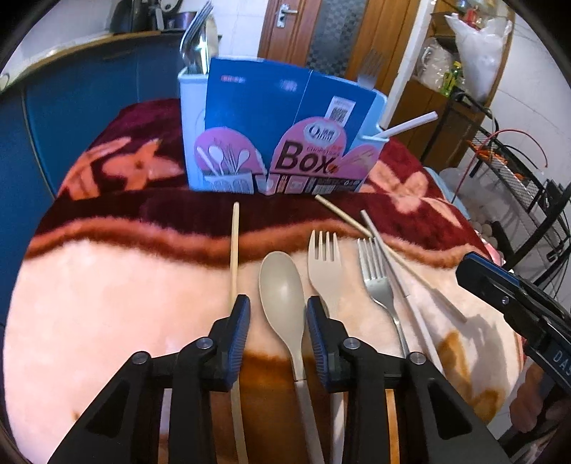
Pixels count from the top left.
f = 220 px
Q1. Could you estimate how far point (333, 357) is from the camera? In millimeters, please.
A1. 72 mm

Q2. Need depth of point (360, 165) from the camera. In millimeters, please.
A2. 197 mm

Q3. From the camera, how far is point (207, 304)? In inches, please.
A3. 4.9 in

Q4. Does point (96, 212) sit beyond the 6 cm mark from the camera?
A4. Yes

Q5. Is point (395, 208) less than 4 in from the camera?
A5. No

